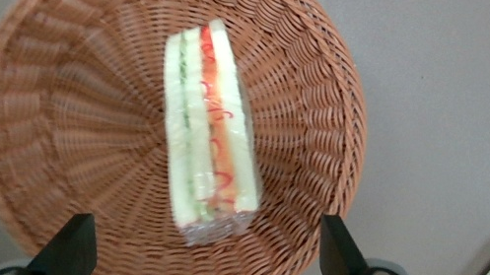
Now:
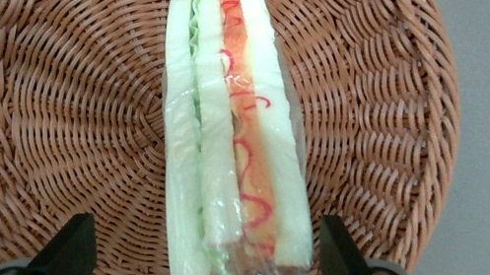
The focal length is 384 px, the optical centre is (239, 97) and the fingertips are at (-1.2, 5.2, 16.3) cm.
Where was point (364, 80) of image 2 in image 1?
[307, 92]
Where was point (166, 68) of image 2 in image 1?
[165, 93]
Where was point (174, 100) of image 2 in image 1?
[171, 115]
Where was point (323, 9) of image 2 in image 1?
[275, 43]
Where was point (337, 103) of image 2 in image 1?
[289, 110]
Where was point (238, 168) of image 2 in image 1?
[212, 156]
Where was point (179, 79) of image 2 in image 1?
[174, 101]
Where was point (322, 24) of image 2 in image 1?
[275, 54]
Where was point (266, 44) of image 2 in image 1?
[230, 77]
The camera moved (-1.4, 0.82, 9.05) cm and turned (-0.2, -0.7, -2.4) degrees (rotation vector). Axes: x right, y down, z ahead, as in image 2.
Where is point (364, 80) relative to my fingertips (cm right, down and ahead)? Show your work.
Match in image 1: (307, 92)
Lens distortion: small
Corrected for the turn = (307, 92) rotated by (0.2, 0.7, 2.4) degrees = (312, 94)
Shift in x = 312 - 364 = -52 px
Pixels from centre = 312 - 239 = 73 px
Depth = (focal length · move right - pixels from centre · move ahead) / shift = (384 · (-1.4) - 73 · 9.05) / (-52) = (-537.6 - 660.65) / (-52) = -1198.25 / (-52) = 23.0 cm
Right of the camera = (x - centre x) · depth / focal length = (364 - 239) · 23.0 / 384 = 7.5 cm
Down from the camera = (y - centre y) · depth / focal length = (80 - 97) · 23.0 / 384 = -1.0 cm
From the fingertips = (right, down, depth) - fingertips = (7.5, -1.0, 23.0) - (-1.2, 5.2, 16.3) = (8.7, -6.2, 6.7) cm
Would the fingertips close on that exact spot? no
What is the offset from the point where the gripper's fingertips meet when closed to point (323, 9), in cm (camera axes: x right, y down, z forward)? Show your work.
Match in image 1: (275, 43)
Lens distortion: small
Corrected for the turn = (275, 43) rotated by (0.2, 0.7, 2.4) degrees = (282, 43)
Shift in x = 282 - 323 = -41 px
Pixels from centre = 282 - 239 = 43 px
Depth = (focal length · move right - pixels from centre · move ahead) / shift = (384 · (-1.4) - 43 · 9.05) / (-41) = (-537.6 - 389.15) / (-41) = -926.75 / (-41) = 22.6 cm
Right of the camera = (x - centre x) · depth / focal length = (323 - 239) · 22.6 / 384 = 4.9 cm
Down from the camera = (y - centre y) · depth / focal length = (9 - 97) · 22.6 / 384 = -5.2 cm
From the fingertips = (right, down, depth) - fingertips = (4.9, -5.2, 22.6) - (-1.2, 5.2, 16.3) = (6.1, -10.4, 6.3) cm
Would the fingertips close on that exact spot? no
